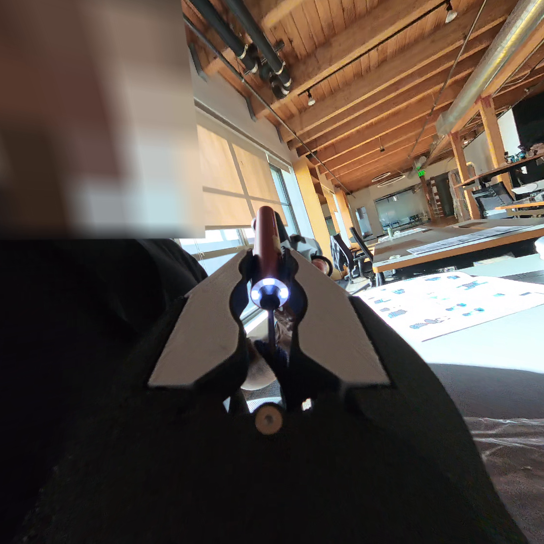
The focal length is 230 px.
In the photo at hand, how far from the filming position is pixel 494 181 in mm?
3565

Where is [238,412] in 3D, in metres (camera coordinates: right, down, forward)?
(-0.043, 0.182, 0.300)

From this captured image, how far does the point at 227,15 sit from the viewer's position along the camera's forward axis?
89.43 inches

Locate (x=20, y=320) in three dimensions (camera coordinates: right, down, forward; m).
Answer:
(-0.201, 0.039, 0.184)

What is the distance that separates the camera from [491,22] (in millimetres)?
3230

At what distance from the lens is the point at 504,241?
95.0cm

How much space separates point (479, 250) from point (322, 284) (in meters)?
1.289

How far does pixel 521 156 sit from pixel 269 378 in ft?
16.280

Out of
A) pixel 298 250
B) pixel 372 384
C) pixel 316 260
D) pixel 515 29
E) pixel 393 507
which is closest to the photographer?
pixel 393 507

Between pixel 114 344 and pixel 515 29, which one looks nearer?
pixel 114 344

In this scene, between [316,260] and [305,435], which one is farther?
[316,260]

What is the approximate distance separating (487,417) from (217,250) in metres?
2.596

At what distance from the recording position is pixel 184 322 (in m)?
0.082

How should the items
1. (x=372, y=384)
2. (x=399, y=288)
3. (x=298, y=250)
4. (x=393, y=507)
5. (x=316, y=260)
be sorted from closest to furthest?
(x=393, y=507) < (x=372, y=384) < (x=298, y=250) < (x=316, y=260) < (x=399, y=288)

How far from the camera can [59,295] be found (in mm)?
215

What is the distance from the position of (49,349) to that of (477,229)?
182.8 cm

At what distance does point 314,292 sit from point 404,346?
0.037 m

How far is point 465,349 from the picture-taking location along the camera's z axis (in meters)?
0.338

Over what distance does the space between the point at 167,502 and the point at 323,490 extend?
28 mm

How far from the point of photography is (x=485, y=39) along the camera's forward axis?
11.939 ft

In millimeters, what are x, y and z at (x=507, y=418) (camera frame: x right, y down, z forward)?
(226, 140, 220)

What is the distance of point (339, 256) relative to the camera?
413.2 cm
